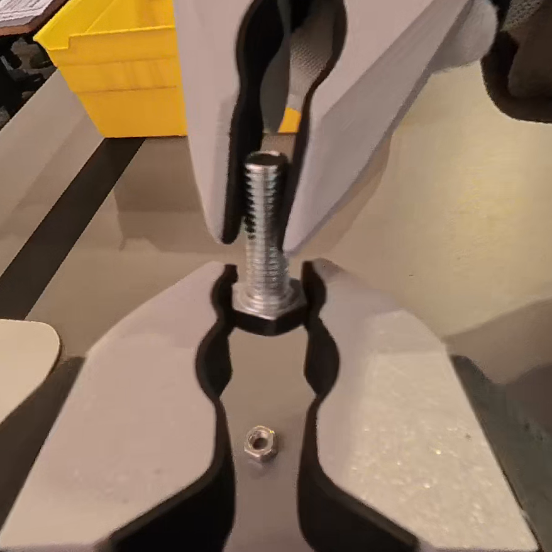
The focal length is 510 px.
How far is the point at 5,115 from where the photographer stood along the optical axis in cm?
315.1

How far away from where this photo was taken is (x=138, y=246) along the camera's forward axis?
39.2cm

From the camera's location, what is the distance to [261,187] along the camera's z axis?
9.9 cm

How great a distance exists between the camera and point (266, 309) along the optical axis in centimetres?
11.0

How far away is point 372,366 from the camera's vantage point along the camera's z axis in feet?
0.29

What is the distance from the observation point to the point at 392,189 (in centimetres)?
38.5

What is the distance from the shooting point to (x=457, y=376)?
0.288 ft
